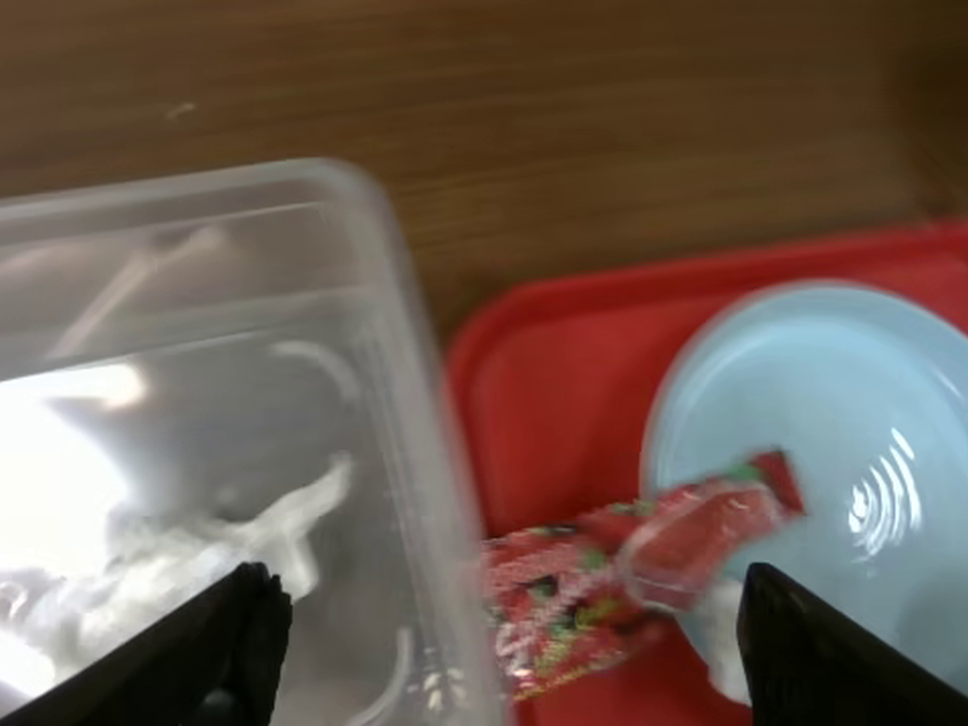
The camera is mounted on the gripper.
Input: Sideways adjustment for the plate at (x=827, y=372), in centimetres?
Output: 14.1 centimetres right
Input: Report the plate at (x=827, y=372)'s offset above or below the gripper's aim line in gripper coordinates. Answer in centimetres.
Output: 5.9 centimetres down
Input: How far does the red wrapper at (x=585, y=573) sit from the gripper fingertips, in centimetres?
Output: 13.9 centimetres
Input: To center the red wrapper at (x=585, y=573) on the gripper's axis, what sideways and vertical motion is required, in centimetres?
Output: 2.6 centimetres right, 9.2 centimetres down
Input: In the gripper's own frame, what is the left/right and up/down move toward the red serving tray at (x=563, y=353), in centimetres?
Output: 2.2 centimetres right, 4.6 centimetres down
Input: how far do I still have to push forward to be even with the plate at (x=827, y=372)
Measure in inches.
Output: 7.5 inches
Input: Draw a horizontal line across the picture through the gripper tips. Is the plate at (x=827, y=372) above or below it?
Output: above
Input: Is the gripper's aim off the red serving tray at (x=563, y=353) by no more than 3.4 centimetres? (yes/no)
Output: no
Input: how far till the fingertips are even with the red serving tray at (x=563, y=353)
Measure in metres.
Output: 0.181 metres
